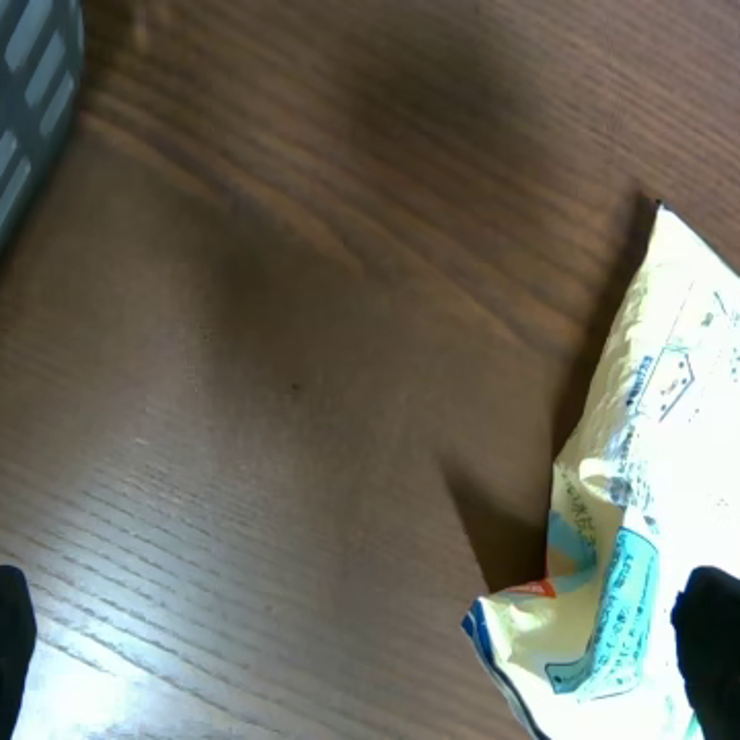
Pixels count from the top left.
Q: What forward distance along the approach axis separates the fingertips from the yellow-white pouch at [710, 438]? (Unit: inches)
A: About 5.6in.
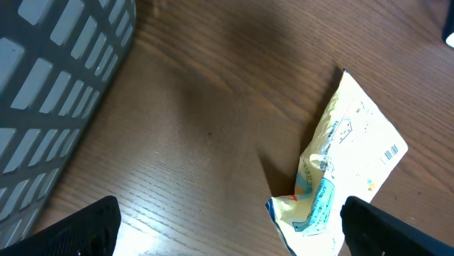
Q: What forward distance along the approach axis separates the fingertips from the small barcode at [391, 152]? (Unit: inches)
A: About 6.1in.
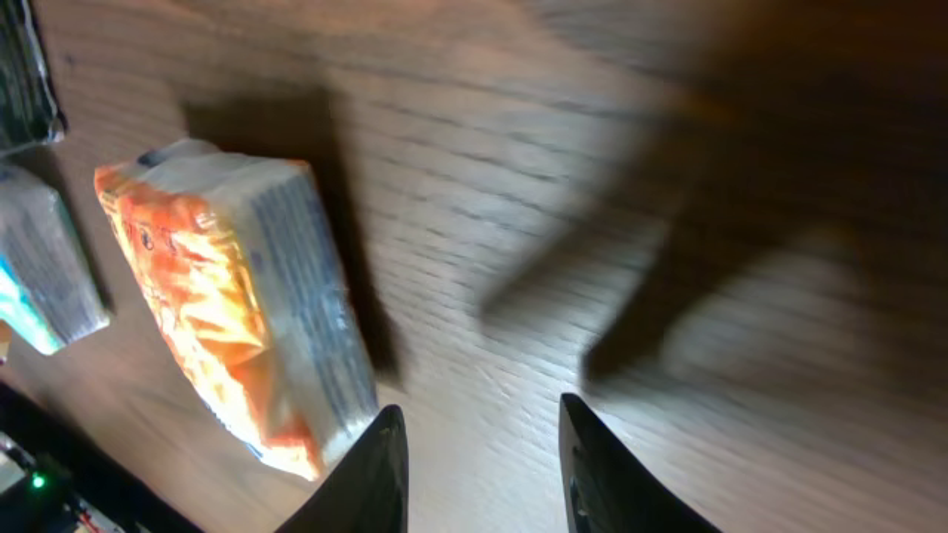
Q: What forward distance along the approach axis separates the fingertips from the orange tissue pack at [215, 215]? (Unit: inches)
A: About 0.4in.
